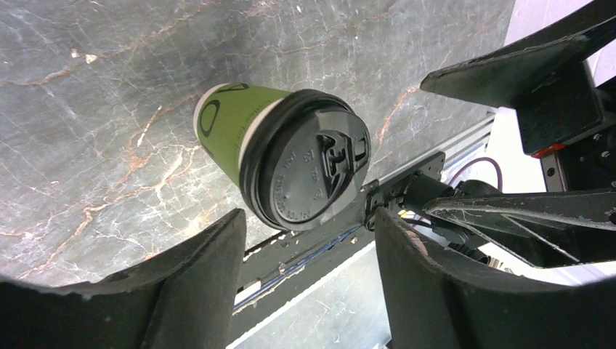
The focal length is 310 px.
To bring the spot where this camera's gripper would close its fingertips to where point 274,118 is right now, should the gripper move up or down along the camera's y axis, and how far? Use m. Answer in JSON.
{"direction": "up", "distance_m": 0.047}

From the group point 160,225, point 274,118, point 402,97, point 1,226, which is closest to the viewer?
point 274,118

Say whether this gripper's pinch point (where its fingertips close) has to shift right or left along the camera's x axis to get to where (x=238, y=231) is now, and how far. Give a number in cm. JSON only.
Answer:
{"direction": "left", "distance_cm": 2.8}

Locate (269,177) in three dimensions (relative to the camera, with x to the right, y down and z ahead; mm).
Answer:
(-22, 1, 160)

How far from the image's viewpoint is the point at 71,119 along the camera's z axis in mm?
194

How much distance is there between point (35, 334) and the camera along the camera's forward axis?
0.128 ft

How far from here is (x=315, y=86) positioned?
1.028 ft

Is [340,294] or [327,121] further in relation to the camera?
[340,294]

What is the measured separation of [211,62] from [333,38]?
0.415ft

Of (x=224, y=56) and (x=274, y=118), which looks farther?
(x=224, y=56)

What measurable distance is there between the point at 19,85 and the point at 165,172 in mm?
99

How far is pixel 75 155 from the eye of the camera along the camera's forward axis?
7.96 inches

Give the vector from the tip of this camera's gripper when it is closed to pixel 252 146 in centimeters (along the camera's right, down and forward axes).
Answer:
(-2.9, -3.3, 0.9)

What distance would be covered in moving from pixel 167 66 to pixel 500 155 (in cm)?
69.6

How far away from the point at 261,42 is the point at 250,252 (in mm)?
213

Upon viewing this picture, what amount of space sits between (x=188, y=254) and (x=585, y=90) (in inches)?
9.07

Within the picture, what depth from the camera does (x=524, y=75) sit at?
195 millimetres

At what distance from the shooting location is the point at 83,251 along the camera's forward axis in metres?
0.23

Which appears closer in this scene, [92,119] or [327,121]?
[327,121]

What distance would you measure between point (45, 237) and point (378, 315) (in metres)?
0.60

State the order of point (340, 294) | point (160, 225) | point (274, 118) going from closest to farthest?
1. point (274, 118)
2. point (160, 225)
3. point (340, 294)

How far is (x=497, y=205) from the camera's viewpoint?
6.10 inches

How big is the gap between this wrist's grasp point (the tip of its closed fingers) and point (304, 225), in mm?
47

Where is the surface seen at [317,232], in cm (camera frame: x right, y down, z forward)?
(0.5, 7.3, 40.8)

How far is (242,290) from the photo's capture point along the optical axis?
0.36 m

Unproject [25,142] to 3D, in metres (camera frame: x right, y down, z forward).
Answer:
(-0.170, -0.019, 0.184)

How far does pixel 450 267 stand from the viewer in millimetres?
78
